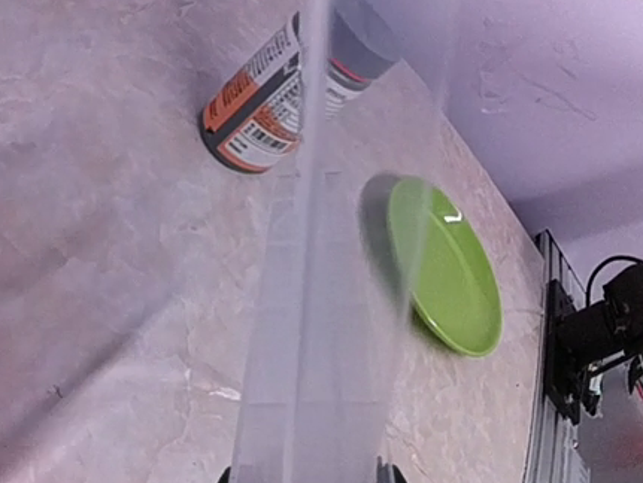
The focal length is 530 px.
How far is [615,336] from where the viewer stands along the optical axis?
0.500 meters

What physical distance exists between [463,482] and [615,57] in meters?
0.545

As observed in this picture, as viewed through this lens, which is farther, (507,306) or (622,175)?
(622,175)

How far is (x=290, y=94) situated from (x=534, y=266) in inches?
18.21

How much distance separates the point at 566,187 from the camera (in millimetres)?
681

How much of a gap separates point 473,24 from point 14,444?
0.662 meters

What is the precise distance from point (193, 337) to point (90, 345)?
4.9 cm

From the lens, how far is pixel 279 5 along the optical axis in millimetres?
437

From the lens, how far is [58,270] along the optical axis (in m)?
0.190

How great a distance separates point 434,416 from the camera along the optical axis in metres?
0.325

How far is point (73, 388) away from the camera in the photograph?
174mm

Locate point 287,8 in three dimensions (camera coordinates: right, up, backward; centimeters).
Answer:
(-3.0, 21.0, -44.3)

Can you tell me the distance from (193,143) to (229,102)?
0.031 meters

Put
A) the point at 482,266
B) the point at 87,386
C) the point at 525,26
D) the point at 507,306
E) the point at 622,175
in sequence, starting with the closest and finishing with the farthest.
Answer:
the point at 87,386, the point at 482,266, the point at 507,306, the point at 525,26, the point at 622,175

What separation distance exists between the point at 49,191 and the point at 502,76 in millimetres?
599

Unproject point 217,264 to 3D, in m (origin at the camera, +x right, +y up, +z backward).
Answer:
(-0.051, -0.011, -0.253)

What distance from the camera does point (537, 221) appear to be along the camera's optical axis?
72.2 centimetres

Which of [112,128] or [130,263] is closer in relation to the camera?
[130,263]

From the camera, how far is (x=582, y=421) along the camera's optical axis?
1.672 ft

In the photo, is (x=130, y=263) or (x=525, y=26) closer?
(x=130, y=263)

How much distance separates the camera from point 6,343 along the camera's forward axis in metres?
0.162

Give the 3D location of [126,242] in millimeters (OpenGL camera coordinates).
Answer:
(-85, -1, -220)

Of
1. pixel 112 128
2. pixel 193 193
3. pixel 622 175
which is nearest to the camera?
pixel 112 128
